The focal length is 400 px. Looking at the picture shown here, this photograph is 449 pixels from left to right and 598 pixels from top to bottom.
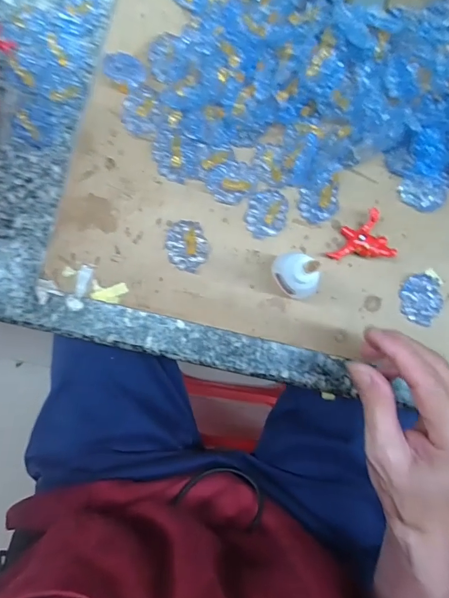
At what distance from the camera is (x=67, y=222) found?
1.013 ft

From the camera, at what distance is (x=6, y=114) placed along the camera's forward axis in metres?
0.324

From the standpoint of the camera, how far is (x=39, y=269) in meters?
0.312

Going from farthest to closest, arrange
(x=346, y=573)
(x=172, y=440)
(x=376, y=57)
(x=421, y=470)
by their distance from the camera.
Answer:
1. (x=172, y=440)
2. (x=346, y=573)
3. (x=376, y=57)
4. (x=421, y=470)

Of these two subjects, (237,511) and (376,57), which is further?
(237,511)

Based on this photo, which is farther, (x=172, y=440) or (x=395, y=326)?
(x=172, y=440)

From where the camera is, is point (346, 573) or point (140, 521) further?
point (346, 573)

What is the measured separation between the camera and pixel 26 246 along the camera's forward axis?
0.314 metres

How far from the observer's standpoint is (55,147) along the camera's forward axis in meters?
0.320

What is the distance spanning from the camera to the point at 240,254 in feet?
1.023

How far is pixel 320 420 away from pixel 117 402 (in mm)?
220

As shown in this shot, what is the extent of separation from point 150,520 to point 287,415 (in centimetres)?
20.2

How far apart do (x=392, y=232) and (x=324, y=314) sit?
0.086 meters

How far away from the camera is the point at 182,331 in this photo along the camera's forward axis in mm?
312

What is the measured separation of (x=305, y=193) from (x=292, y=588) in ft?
0.899

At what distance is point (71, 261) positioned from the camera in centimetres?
30.6

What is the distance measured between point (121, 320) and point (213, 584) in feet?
0.614

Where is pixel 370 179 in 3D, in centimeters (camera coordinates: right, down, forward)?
(11.5, -9.4, 31.2)

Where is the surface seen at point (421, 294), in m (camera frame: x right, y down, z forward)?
(0.153, -0.004, 0.306)

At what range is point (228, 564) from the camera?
0.275 m

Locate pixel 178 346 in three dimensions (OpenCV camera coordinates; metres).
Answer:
(-0.036, 0.037, 0.311)

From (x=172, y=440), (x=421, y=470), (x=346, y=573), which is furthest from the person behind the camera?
(x=172, y=440)

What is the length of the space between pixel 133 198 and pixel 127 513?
10.16 inches
